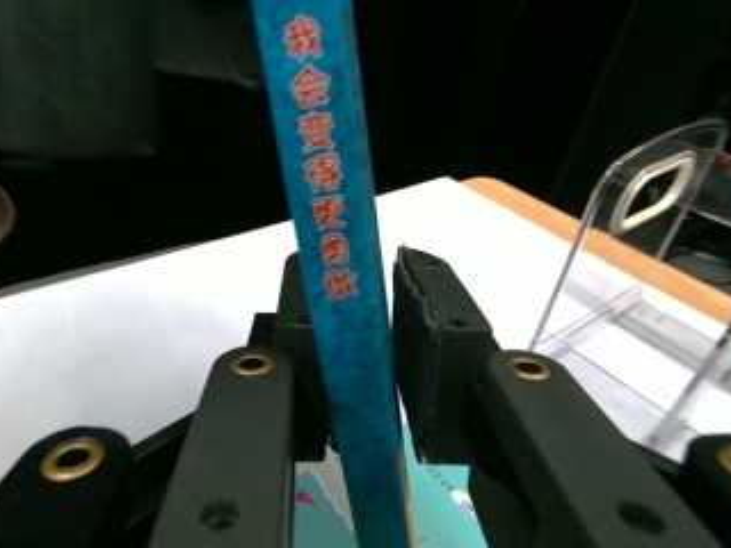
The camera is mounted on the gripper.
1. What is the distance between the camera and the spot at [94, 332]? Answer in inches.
12.5 inches.
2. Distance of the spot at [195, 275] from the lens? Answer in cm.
37.8 centimeters.
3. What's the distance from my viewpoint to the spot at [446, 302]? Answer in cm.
8.4 centimeters.
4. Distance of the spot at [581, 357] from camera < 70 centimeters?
Yes.
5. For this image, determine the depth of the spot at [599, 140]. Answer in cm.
132.8 centimeters.
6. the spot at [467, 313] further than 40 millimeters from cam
Yes.
